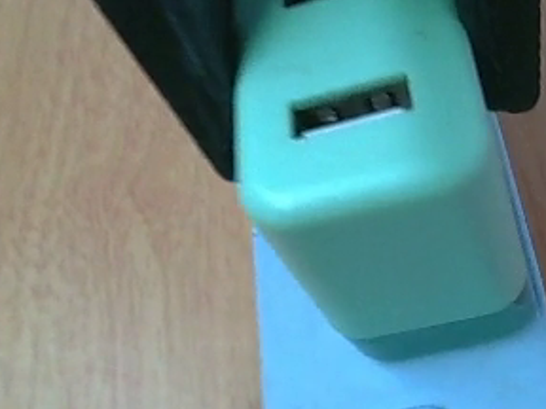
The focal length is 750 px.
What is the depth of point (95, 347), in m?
0.15
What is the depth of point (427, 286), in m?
0.08
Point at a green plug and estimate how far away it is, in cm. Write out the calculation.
Location: (376, 201)
Edges: (236, 164), (482, 97)
Size in the image = √((482 - 236)² + (164 - 97)²) = 255 px
True size ≈ 2.5 cm
Depth = focal length · true size / size in the image = 750 · 2.5 / 255 = 7.4 cm
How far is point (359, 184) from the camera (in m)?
0.07
